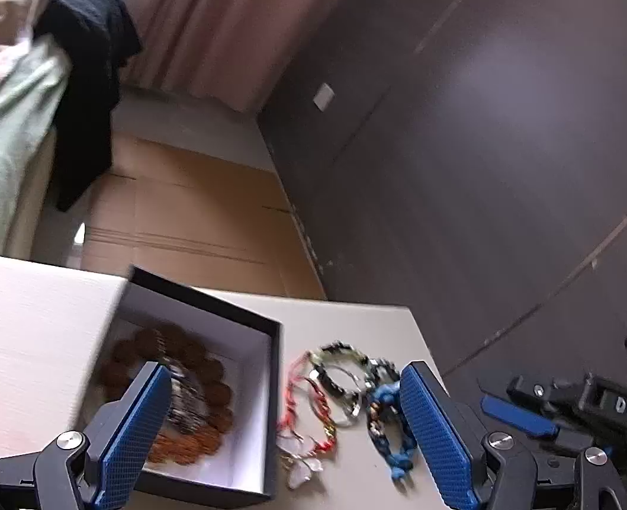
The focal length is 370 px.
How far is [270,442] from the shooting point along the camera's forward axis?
0.181m

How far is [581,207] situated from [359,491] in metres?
0.643

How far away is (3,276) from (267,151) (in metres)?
1.449

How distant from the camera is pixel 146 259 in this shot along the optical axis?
831mm

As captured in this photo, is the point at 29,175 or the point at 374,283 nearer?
the point at 29,175

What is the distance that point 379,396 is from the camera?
29.8 cm

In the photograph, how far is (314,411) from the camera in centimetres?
27.4

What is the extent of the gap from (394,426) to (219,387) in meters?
0.173

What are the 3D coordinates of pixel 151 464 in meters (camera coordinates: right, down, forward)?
(-0.093, 0.123, 0.174)

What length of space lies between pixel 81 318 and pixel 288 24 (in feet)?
4.849

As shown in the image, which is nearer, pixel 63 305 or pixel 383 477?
pixel 63 305

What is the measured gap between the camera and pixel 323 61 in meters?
1.312

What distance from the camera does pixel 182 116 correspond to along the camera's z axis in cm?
138.0

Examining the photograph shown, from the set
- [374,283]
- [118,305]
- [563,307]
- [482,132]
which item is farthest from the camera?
[374,283]

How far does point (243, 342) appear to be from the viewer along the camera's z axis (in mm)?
245

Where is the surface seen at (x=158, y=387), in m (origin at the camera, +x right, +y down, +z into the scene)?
(-0.045, 0.039, 0.096)

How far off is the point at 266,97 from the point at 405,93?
2.785ft

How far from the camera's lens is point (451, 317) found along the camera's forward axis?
769 mm

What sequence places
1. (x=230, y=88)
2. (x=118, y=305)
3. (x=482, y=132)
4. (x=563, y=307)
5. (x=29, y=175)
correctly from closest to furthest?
1. (x=118, y=305)
2. (x=29, y=175)
3. (x=563, y=307)
4. (x=482, y=132)
5. (x=230, y=88)

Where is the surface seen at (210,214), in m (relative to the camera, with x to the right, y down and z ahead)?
(-0.312, -0.126, 1.073)

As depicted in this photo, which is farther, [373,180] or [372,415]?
[373,180]

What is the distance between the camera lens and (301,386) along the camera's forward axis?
11.19 inches

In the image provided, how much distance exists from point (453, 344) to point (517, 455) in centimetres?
74.7
